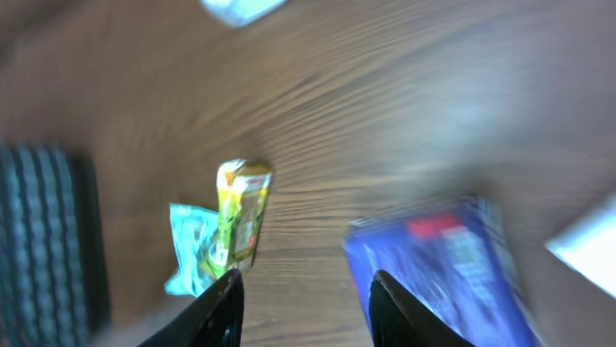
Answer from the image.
Of pixel (510,272) and pixel (466,293), which has the smaller depth?
(a) pixel (510,272)
(b) pixel (466,293)
=> b
If you measured straight from pixel (469,149) to pixel (510,272) with a ruler, what would you get?
(a) 0.114 meters
(b) 0.165 meters
(c) 0.079 meters
(d) 0.238 meters
=> a
depth of pixel (362,269)
(a) 0.190 meters
(b) 0.271 meters
(c) 0.134 meters
(d) 0.385 meters
=> b
depth from camera for pixel (551,193)
(a) 0.259 meters
(b) 0.405 meters
(c) 0.165 meters
=> a
is the camera less than 0.17 meters away from pixel (525,63)
(a) Yes
(b) No
=> b
Need depth of pixel (469,149) from the camera.
(a) 0.285 meters
(b) 0.179 meters
(c) 0.455 meters
=> a
How far from the camera would you say pixel (551,302) is?
(a) 0.463 meters
(b) 0.263 meters
=> b
